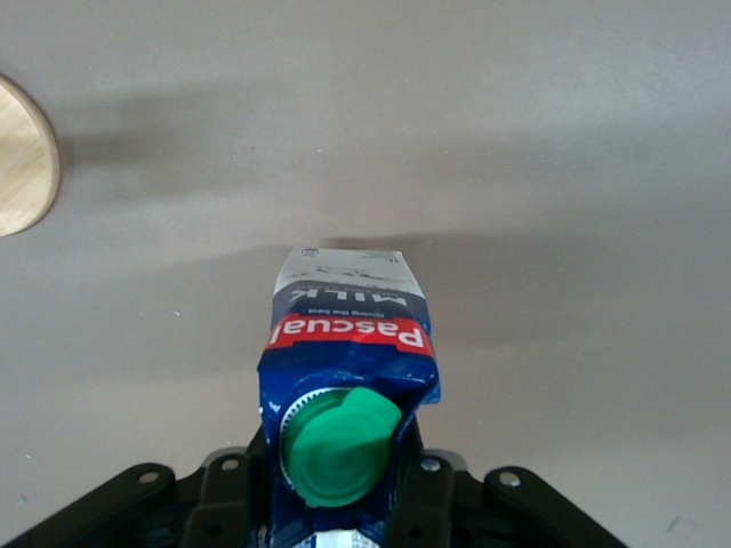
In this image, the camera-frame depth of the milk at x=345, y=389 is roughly 127 millimeters.
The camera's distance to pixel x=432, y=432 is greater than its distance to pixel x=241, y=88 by 81 millimeters.
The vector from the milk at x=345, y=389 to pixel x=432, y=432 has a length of 298 millimeters.
